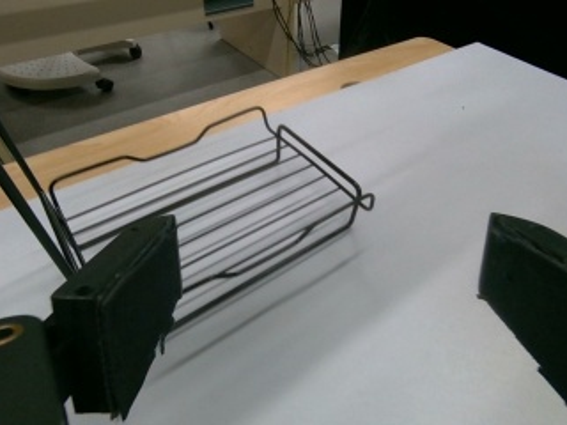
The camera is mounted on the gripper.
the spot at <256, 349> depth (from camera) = 9.9in
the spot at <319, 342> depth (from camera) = 10.1in
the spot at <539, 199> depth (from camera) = 14.2in
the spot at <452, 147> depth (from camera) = 16.3in
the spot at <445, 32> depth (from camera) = 50.8in
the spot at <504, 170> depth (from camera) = 15.3in
